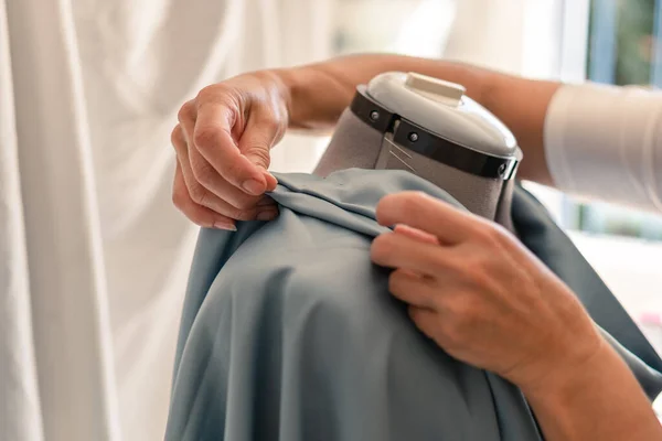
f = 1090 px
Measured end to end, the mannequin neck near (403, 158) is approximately 5 in.
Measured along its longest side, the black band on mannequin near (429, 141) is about 4 in.
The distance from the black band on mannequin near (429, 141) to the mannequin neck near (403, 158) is 1 in.
